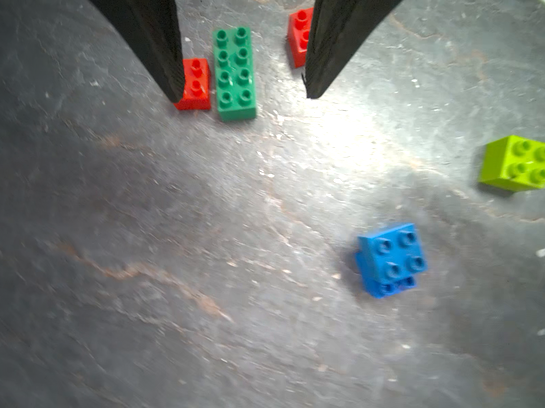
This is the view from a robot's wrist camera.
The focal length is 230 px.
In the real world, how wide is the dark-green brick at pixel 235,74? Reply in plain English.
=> About 31 millimetres.
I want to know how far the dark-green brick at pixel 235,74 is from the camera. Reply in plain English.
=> Roughly 188 millimetres from the viewpoint.
